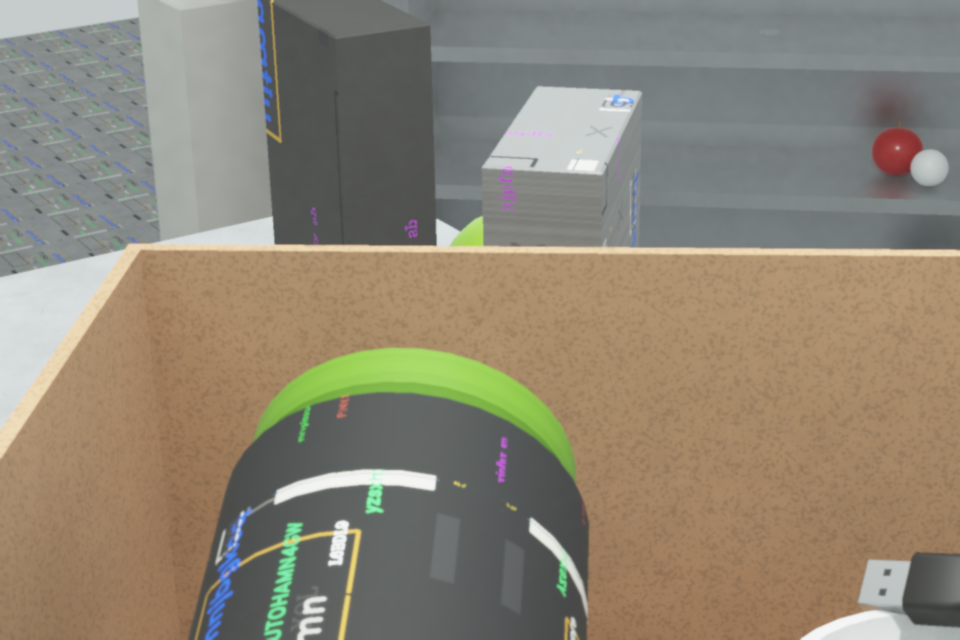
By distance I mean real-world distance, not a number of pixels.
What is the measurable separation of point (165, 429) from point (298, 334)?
4.9cm

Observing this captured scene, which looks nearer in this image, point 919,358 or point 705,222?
point 919,358

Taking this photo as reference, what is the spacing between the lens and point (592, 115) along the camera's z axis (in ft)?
1.879

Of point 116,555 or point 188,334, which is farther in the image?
point 188,334

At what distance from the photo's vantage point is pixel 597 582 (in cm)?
49.8

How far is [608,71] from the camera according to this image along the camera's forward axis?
2231 mm

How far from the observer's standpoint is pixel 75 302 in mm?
870

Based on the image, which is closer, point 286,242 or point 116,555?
point 116,555

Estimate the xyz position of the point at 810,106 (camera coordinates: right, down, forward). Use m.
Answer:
(0.417, -0.269, 2.211)

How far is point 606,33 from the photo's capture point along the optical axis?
2.101m

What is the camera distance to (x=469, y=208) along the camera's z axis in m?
2.333

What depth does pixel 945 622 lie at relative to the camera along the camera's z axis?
0.402m

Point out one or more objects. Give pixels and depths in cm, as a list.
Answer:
- plug (915, 588): 40.4 cm

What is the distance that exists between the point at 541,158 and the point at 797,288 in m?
0.107

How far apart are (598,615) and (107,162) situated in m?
3.550

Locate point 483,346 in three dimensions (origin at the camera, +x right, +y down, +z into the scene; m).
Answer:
(0.001, 0.007, 0.470)

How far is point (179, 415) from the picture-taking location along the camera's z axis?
485 millimetres
